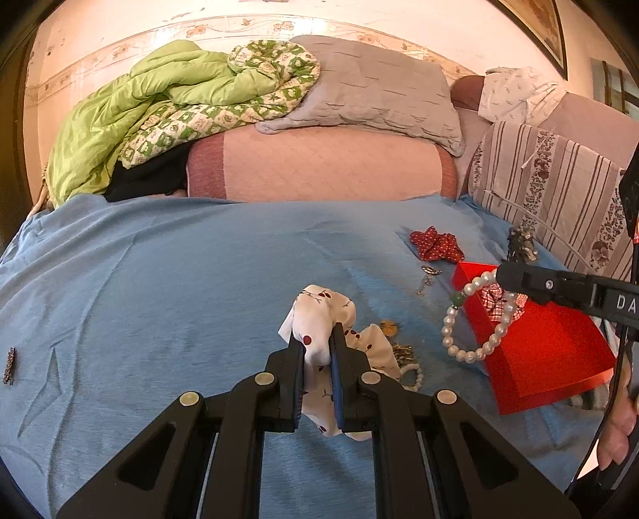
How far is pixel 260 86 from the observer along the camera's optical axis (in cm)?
44.3

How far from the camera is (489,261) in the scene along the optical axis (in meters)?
0.394

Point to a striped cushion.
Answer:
(551, 188)

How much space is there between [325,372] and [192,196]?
0.583 meters

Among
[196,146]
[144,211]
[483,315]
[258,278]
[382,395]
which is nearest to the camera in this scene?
[382,395]

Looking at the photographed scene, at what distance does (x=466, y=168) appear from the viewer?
678 mm

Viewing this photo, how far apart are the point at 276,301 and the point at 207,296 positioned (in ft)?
0.273

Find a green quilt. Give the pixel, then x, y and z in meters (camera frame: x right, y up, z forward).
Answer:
[132, 120], at (-0.475, 0.375, 0.407)

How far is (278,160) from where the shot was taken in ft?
1.753

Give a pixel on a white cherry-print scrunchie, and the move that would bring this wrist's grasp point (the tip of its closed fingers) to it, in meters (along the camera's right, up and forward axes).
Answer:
(320, 315), offset (0.001, 0.013, -0.025)

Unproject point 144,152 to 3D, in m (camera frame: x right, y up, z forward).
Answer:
(-0.420, 0.278, 0.438)

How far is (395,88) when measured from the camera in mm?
558

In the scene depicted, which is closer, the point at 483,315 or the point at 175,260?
the point at 483,315

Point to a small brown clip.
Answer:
[9,365]

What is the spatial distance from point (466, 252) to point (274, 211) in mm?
390

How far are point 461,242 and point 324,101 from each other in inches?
17.81

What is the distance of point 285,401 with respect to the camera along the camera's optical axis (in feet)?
0.237

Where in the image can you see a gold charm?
[388,326]

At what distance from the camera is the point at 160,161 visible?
0.478 metres

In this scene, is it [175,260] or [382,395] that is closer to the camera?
[382,395]

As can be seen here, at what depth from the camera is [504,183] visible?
545 millimetres

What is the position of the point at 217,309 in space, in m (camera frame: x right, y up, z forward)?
(-0.111, -0.047, 0.253)
